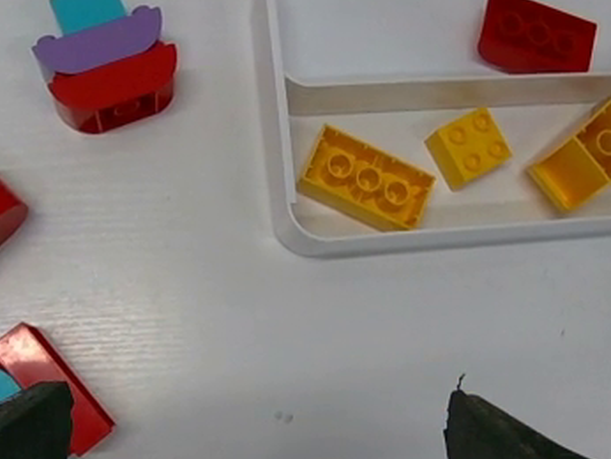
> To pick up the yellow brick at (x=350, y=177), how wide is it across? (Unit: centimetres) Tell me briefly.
The breadth of the yellow brick at (x=350, y=177) is about 3.7 cm.
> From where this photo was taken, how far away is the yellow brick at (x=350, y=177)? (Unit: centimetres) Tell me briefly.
The camera sees the yellow brick at (x=350, y=177) at a depth of 35.8 cm.
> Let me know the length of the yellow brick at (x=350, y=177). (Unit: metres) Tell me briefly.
The maximum extent of the yellow brick at (x=350, y=177) is roughly 0.065 m.
